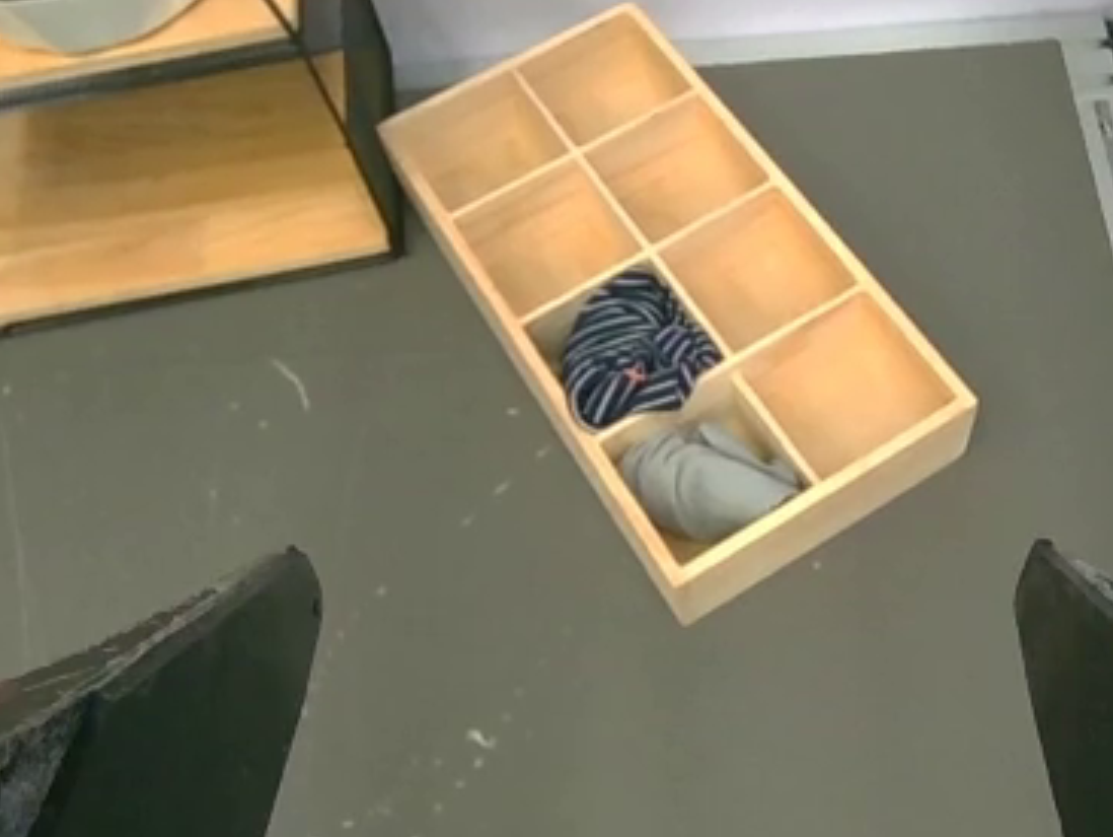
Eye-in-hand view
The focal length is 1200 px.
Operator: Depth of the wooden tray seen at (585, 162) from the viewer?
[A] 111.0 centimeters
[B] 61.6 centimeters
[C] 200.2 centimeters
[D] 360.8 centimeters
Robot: B
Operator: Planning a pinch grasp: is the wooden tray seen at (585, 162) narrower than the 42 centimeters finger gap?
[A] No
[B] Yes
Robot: B
